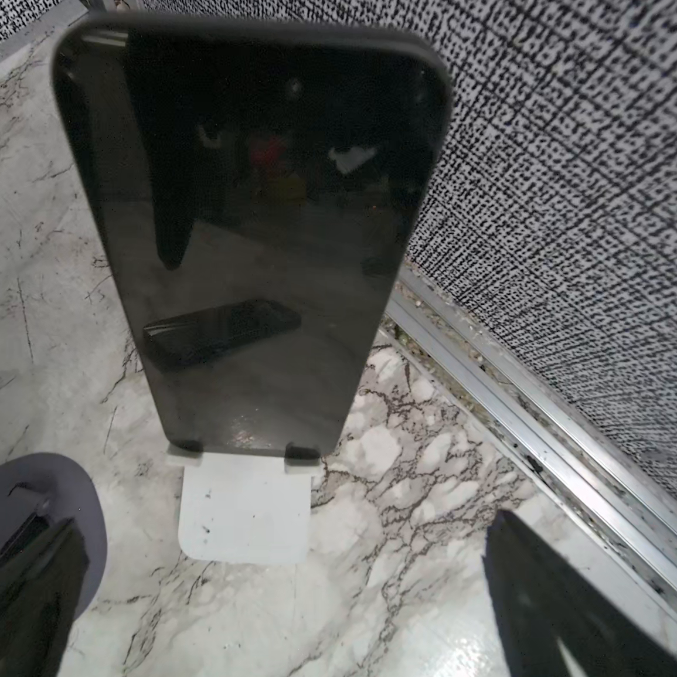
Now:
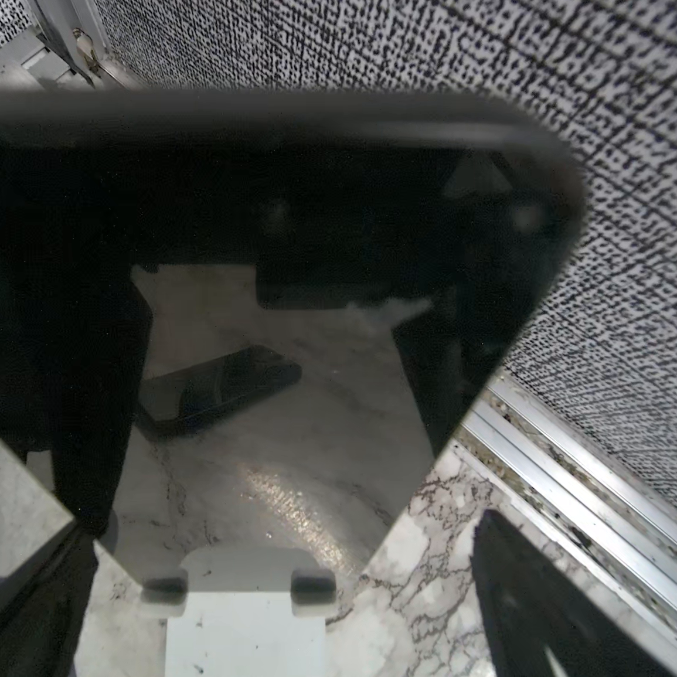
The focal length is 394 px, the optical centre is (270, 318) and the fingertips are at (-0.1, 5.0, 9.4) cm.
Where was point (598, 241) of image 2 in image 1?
[556, 199]
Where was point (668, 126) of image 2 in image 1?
[603, 97]
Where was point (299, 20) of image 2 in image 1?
out of view
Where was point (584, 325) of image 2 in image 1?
[547, 277]
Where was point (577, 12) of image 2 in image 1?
[536, 1]
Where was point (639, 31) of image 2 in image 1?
[579, 19]
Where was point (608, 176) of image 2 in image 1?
[562, 140]
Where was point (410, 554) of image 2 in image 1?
[384, 458]
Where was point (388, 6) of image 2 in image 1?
out of view
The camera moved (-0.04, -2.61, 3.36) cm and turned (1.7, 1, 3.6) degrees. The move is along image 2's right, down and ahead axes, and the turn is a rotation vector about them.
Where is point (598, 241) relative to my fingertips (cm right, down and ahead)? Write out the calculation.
In image 1: (556, 199)
Lens distortion: small
With the camera's turn undone = (556, 199) rotated by (-1.7, -1, -3.6) degrees = (536, 196)
Shift in x = 536 − 598 = -62 px
Pixels from centre = 536 − 270 = 266 px
Depth = (focal length × move right − pixels from centre × move ahead) / shift = (394 × (-0.04) − 266 × 3.36) / (-62) = (-15.76 − 893.76) / (-62) = -909.52 / (-62) = 14.7 cm
Right of the camera ≈ 12.3 cm
Down from the camera ≈ -2.7 cm
From the fingertips = (right, down, depth) − fingertips = (12.3, -2.7, 14.7) − (-0.1, 5.0, 9.4) = (12.4, -7.7, 5.3) cm
Would closing now pinch that exact spot? no
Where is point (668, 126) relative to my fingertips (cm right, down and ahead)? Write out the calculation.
In image 1: (603, 97)
Lens distortion: small
With the camera's turn undone = (603, 97) rotated by (-1.7, -1, -3.6) degrees = (572, 96)
Shift in x = 572 − 668 = -96 px
Pixels from centre = 572 − 270 = 302 px
Depth = (focal length × move right − pixels from centre × move ahead) / shift = (394 × (-0.04) − 302 × 3.36) / (-96) = (-15.76 − 1014.72) / (-96) = -1030.48 / (-96) = 10.7 cm
Right of the camera ≈ 10.9 cm
Down from the camera ≈ -4.9 cm
From the fingertips = (right, down, depth) − fingertips = (10.9, -4.9, 10.7) − (-0.1, 5.0, 9.4) = (11.0, -9.9, 1.3) cm
Would closing now pinch that exact spot? no
